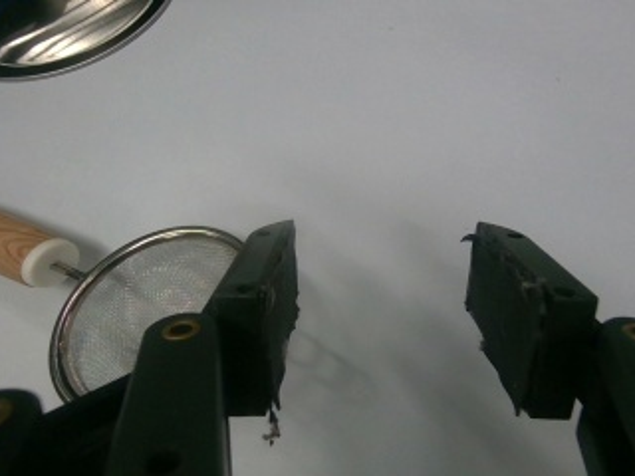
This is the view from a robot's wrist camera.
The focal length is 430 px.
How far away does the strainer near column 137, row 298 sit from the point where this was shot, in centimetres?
Close to 16.8 centimetres.
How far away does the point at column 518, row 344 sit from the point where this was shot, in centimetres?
Close to 7.6 centimetres.
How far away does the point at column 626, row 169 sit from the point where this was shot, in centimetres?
Close to 17.2 centimetres.
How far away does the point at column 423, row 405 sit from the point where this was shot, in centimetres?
Close to 14.2 centimetres.
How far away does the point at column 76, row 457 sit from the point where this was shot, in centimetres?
Close to 6.2 centimetres.
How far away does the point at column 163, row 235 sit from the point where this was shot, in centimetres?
Close to 17.3 centimetres.
